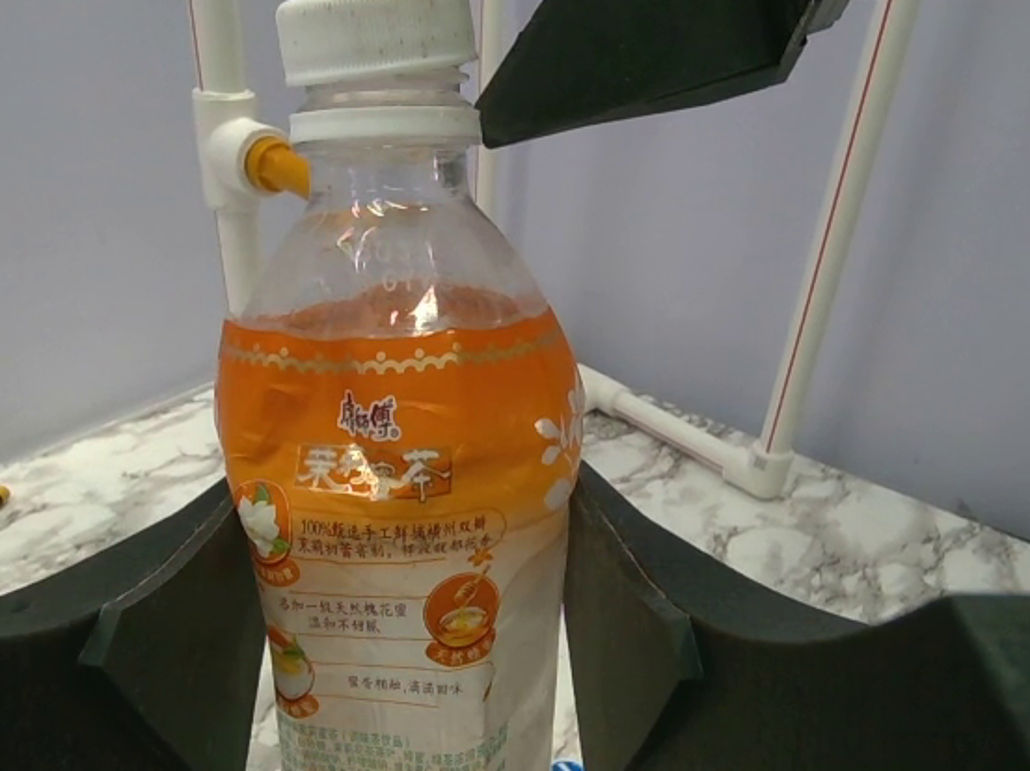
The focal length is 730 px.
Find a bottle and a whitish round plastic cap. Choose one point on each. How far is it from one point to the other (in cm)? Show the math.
Bottle: pixel (401, 388), depth: about 10.1 cm
Whitish round plastic cap: pixel (410, 25), depth: about 10.1 cm
Difference across the image: about 5.1 cm
Depth difference = 10.1 - 10.1 = 0.0 cm
Straight-line distance = sqrt(difference across the image^2 + depth difference^2) = sqrt(5.1^2 + 0.0^2) = 5.1 cm
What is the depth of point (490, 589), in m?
0.110
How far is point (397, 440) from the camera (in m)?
0.101
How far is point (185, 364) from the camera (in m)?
0.767
